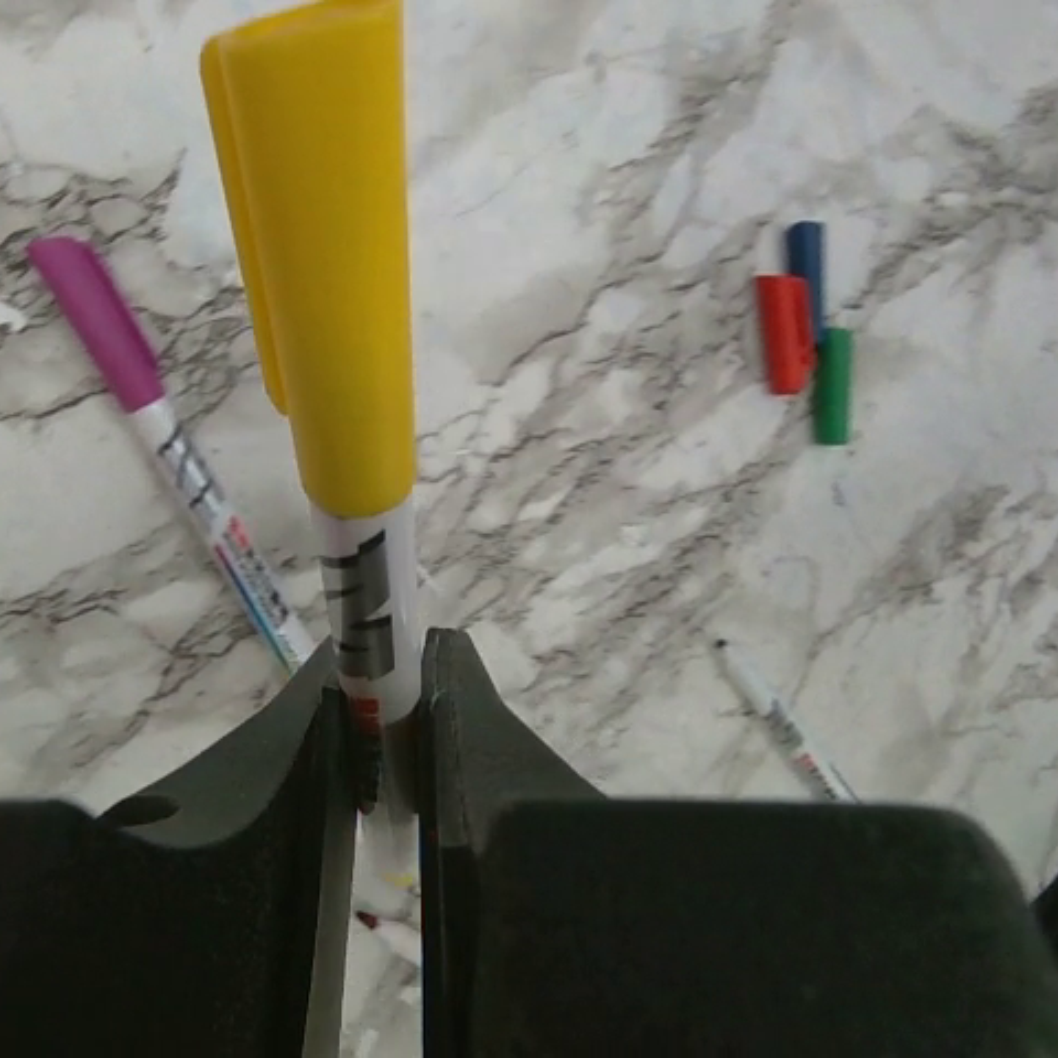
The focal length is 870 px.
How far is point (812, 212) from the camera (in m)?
0.306
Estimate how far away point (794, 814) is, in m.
0.034
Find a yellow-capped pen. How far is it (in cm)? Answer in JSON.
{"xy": [305, 82], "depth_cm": 5.1}
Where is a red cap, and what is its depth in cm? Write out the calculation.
Pixel: (785, 314)
Opposite edges: (780, 276), (793, 394)
Size in the image = √((793 - 780)² + (394 - 276)²) = 119 px
Actual size ≈ 4.0 cm
Distance = focal length · actual size / size in the image = 870 · 4.0 / 119 = 29.2 cm
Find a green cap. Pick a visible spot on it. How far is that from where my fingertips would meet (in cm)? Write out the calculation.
Where the fingertips would meet: pixel (396, 648), depth ≈ 14.9 cm
Green cap: pixel (834, 353), depth ≈ 30.5 cm
Ahead = object depth - fingertip depth = 30.5 - 14.9 = 15.6 cm
Right of the fingertips ≈ 14.8 cm
Down from the fingertips ≈ -8.5 cm
Total distance = √(ahead² + right² + down²) = √(15.6² + 14.8² + (-8.5)²) = 23.1 cm
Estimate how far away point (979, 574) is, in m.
0.373
